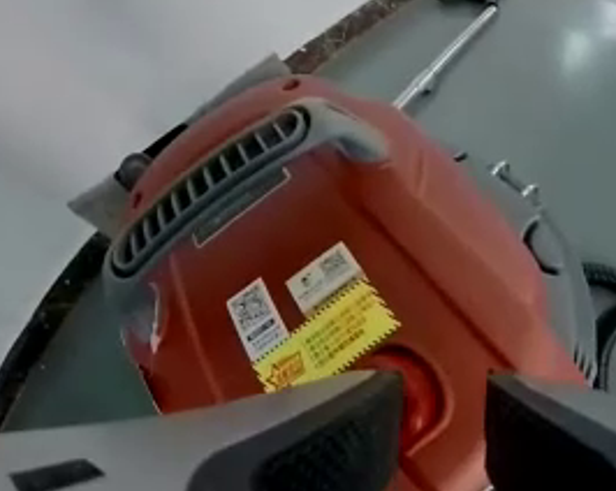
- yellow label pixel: column 323, row 332
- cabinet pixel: Not found
